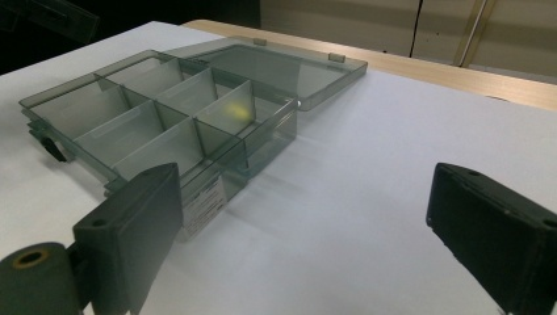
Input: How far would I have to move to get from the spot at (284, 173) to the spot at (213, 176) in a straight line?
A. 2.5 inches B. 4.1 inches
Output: A.
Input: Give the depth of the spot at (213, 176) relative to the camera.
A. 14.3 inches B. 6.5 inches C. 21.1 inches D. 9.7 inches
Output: B.
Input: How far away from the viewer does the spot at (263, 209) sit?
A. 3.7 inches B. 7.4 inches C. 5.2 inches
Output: B.
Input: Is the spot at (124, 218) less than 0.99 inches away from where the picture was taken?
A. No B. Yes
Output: A.
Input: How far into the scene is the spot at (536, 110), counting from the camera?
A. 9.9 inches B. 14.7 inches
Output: A.
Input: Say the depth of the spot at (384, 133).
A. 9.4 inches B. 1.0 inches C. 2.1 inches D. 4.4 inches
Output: A.
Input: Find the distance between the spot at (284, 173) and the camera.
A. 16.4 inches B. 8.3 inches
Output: B.
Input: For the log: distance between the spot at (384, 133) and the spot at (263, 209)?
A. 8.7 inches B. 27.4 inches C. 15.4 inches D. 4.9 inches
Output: D.
